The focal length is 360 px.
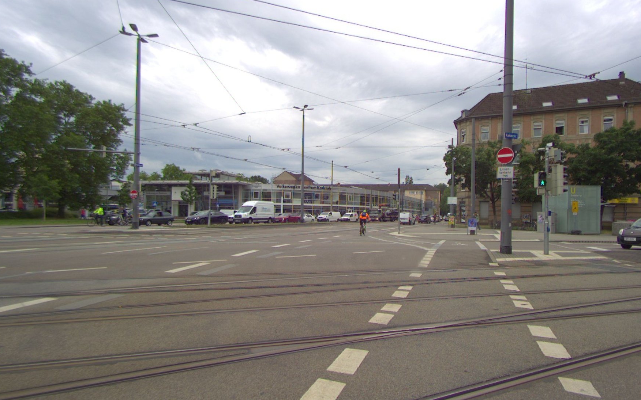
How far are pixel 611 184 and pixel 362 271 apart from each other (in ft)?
149

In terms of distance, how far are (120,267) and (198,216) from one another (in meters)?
26.1

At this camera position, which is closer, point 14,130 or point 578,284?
point 578,284

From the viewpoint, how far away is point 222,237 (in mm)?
17684

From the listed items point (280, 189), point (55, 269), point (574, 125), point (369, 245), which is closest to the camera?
point (55, 269)

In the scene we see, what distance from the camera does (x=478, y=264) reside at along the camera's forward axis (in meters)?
10.4

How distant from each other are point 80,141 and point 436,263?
5115 centimetres

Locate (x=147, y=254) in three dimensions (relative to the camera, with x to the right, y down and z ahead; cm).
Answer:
(-502, 154, 1041)

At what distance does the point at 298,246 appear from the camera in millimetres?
13324

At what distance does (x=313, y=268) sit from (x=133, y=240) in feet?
32.8

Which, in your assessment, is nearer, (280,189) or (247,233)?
(247,233)

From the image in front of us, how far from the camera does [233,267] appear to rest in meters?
8.78

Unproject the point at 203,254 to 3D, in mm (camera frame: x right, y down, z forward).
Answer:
(-3555, 1579, 10870)

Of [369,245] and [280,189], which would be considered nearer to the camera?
[369,245]

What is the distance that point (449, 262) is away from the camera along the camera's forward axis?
1053cm

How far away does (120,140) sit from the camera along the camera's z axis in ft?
194

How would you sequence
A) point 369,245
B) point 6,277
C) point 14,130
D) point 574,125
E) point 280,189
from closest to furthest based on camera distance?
point 6,277
point 369,245
point 14,130
point 574,125
point 280,189

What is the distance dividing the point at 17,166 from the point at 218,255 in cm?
4749

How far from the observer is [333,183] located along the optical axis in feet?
261

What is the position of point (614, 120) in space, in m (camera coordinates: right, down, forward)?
(37.67, -9.81, 46.37)

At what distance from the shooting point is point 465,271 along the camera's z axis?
29.9 feet

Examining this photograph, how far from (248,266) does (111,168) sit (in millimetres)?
53221

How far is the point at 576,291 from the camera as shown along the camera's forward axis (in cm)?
683
